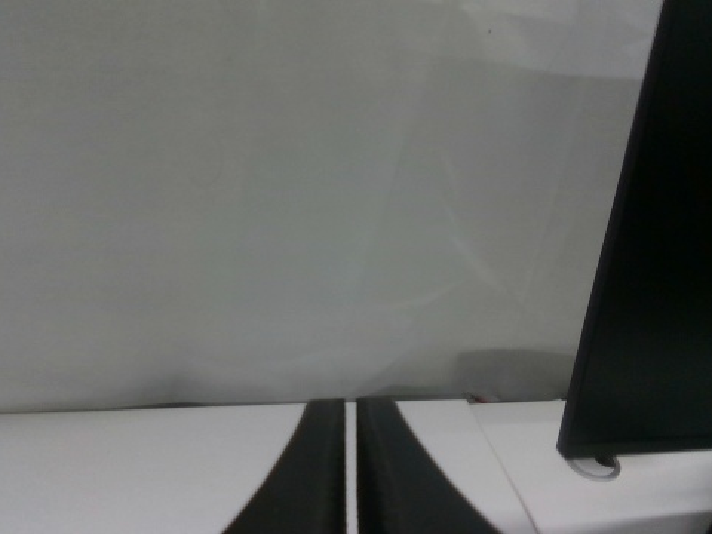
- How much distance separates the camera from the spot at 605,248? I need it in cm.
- Depth: 47.6 cm.
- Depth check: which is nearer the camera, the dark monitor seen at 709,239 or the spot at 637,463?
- Pretty sure it's the dark monitor seen at 709,239.
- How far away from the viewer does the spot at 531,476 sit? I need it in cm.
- Close to 66.7 cm.
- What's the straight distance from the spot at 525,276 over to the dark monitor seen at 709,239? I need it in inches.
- ~11.1 in
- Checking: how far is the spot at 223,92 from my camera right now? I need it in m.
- 0.563 m, roughly.
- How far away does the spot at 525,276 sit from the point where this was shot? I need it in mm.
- The spot at 525,276 sits about 753 mm away.
